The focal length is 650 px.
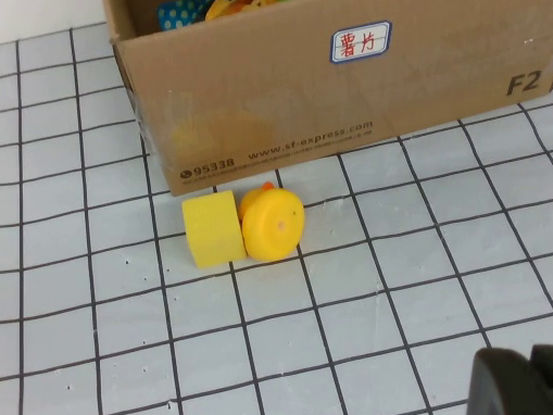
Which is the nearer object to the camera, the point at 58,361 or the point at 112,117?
the point at 58,361

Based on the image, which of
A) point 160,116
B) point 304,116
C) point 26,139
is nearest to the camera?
point 160,116

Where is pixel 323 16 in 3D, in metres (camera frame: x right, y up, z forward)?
(0.026, 0.109, 0.380)

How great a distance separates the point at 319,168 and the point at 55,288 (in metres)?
0.207

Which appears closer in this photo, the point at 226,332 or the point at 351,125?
the point at 226,332

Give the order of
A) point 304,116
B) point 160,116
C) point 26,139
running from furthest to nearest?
point 26,139
point 304,116
point 160,116

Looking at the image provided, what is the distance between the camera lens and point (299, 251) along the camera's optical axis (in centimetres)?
45.3

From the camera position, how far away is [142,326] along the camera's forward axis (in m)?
0.429

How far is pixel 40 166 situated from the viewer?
51.2cm

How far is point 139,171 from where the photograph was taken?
0.503 m

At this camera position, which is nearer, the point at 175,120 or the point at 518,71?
the point at 175,120

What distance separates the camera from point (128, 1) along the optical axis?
0.537m

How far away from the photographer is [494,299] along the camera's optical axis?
0.424 metres

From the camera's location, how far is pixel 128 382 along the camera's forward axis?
40.8cm

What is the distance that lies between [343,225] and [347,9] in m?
0.150

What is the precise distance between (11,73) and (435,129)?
0.361 meters

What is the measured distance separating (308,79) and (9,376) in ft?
0.878

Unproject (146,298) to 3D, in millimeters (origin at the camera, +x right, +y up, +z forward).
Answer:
(-88, -62, 441)

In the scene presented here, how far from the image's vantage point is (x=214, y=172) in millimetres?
471

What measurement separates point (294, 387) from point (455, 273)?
0.131 metres

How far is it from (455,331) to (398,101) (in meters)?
0.163

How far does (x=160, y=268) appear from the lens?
17.82 inches

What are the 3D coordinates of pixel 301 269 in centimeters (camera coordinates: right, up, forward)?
(1.7, -4.3, 44.5)
